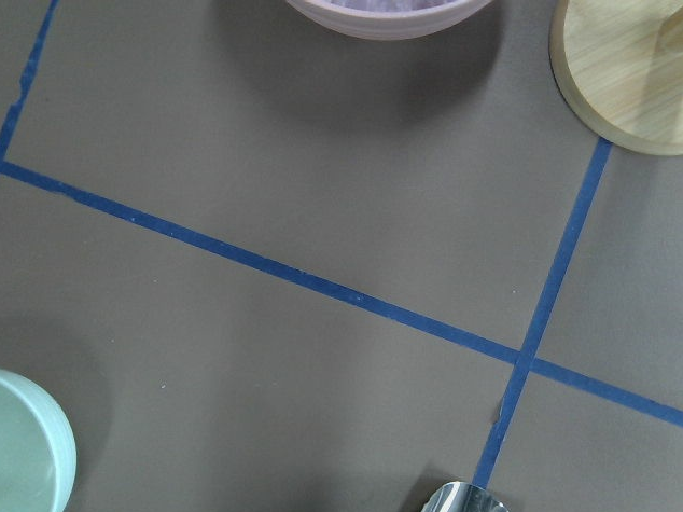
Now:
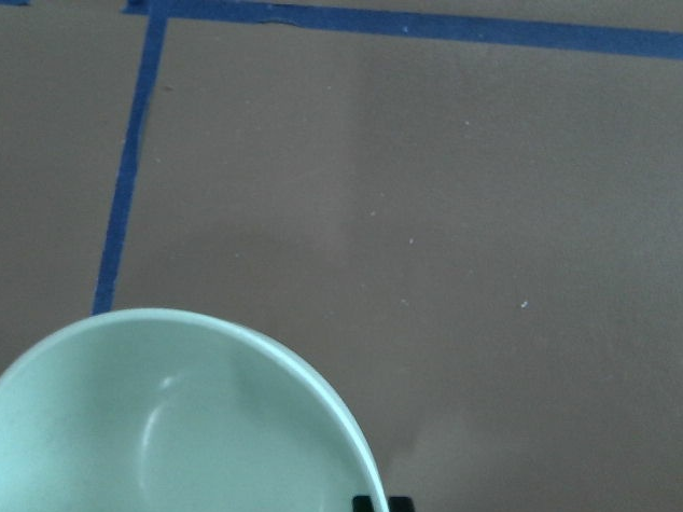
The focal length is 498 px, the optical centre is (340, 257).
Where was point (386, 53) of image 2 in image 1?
[119, 230]
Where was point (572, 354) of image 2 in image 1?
[181, 417]
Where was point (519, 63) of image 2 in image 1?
[187, 254]
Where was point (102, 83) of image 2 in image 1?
out of view
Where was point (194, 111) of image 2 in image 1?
[3, 235]
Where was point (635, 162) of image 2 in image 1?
[232, 322]
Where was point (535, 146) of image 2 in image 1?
[186, 302]
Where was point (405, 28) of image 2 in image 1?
[132, 218]
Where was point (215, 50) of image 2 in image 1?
[22, 201]
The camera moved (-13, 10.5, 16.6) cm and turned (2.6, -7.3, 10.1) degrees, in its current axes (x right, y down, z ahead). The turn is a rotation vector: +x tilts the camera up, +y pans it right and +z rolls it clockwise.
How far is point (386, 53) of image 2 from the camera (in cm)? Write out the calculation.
Same point in image 1: (119, 230)
Lens distortion: small
Without the rotation = (119, 230) rotated by (-2.6, 7.3, -10.1) degrees = (192, 285)
Shift in y = 285 - 53 = 232 px
Pixels from centre = 285 - 257 = 28 px
Depth = (focal length · move down - pixels from centre · move ahead) / shift = (498 · 10.5 - 28 · 16.6) / 232 = (5229 - 464.8) / 232 = 4764.2 / 232 = 20.5 cm
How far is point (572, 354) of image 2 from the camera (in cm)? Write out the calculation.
Same point in image 1: (181, 417)
Lens distortion: small
Without the rotation = (181, 417) rotated by (-2.6, 7.3, -10.1) degrees = (278, 457)
Shift in x = 278 - 572 = -294 px
Pixels from centre = 278 - 340 = -62 px
Depth = (focal length · move right - pixels from centre · move ahead) / shift = (498 · (-13) - (-62) · 16.6) / (-294) = (-6474 - (-1029.2)) / (-294) = -5444.8 / (-294) = 18.5 cm
